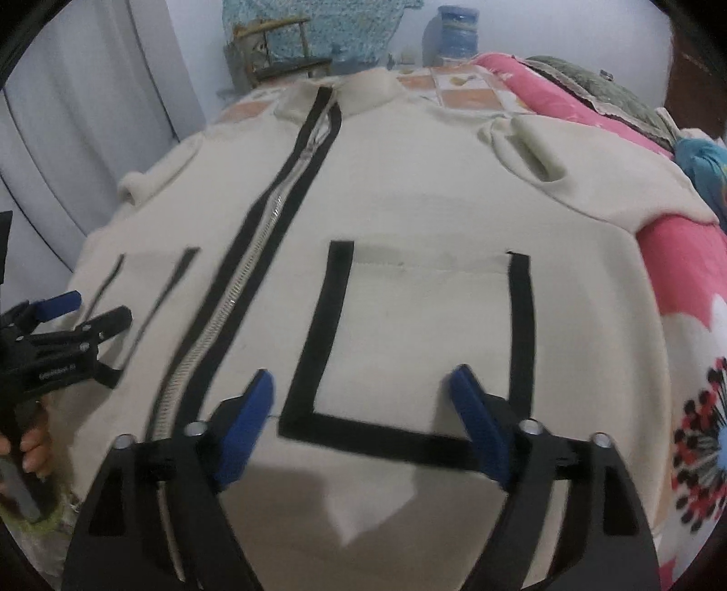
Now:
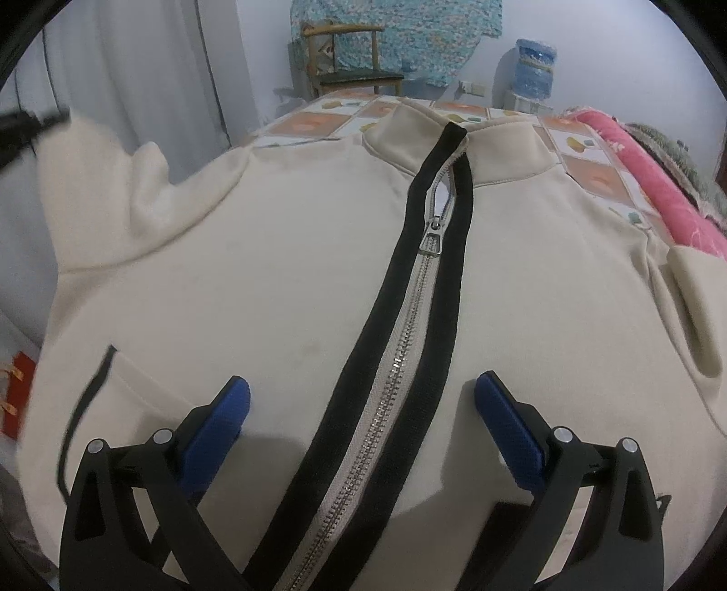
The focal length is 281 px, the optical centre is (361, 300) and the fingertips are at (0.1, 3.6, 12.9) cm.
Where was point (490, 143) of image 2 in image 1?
[351, 91]
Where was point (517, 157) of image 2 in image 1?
[372, 95]
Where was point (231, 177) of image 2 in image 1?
[191, 152]
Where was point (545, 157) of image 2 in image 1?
[397, 89]
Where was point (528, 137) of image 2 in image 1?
[381, 80]
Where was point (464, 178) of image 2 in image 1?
[337, 117]
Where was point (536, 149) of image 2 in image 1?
[389, 86]
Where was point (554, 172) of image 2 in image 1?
[406, 97]
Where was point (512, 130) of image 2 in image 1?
[367, 78]
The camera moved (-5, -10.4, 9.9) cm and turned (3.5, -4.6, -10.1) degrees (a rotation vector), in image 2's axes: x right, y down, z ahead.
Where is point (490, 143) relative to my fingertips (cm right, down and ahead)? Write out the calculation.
In image 1: (351, 91)
Lens distortion: too large to triangulate
Depth ≈ 18.3 cm
Right of the camera ≈ 10.4 cm
Down from the camera ≈ -12.7 cm
Offset = (right, down, depth) − fingertips = (10.4, -12.7, 18.3) − (0.1, 3.6, 12.9) = (10.3, -16.3, 5.4) cm
Between the fingers? no
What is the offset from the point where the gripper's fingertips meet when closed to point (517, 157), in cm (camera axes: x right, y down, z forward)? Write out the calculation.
In image 1: (372, 95)
Lens distortion: too large to triangulate
Depth ≈ 18.2 cm
Right of the camera ≈ 12.9 cm
Down from the camera ≈ -11.7 cm
Offset = (right, down, depth) − fingertips = (12.9, -11.7, 18.2) − (0.1, 3.6, 12.9) = (12.8, -15.3, 5.3) cm
Between the fingers? no
